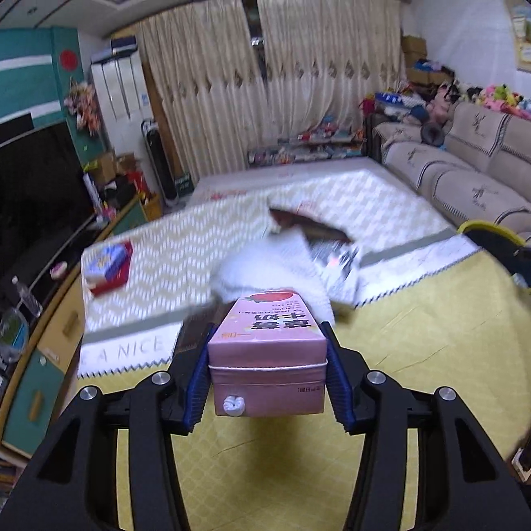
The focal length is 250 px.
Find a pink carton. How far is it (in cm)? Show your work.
Pixel: (267, 349)
Edge pixels: (208, 354), (326, 354)
Size in pixels = 326 - 208 = 118 px
True size ≈ 4.4 cm
Distance = focal length * true size / size in pixels = 250 * 4.4 / 118 = 9.3 cm
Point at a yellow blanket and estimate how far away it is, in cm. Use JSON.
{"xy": [462, 329], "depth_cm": 20.1}
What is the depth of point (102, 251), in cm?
37.8
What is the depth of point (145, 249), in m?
0.404
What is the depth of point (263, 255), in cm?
25.8
